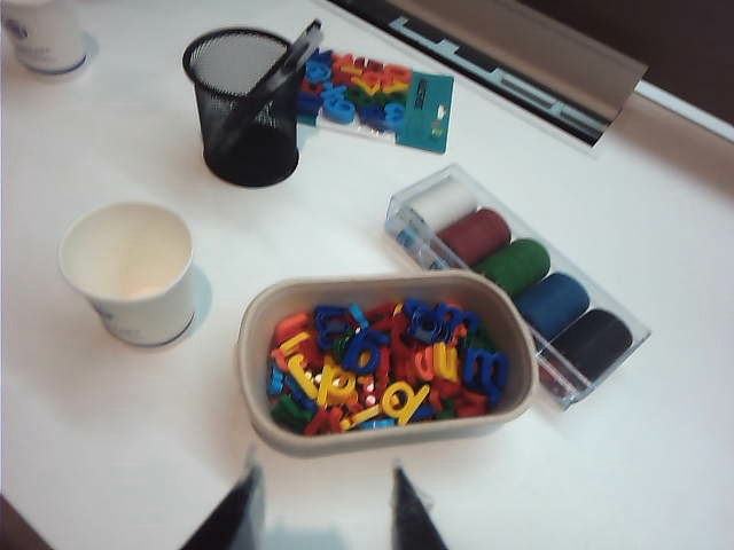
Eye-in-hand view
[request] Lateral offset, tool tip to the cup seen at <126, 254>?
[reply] 0.159 metres to the left
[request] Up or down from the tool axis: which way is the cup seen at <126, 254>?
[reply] down
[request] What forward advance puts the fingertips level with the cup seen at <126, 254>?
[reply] 0.235 metres
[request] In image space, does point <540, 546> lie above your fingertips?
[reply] no
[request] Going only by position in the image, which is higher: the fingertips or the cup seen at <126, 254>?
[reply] the cup seen at <126, 254>
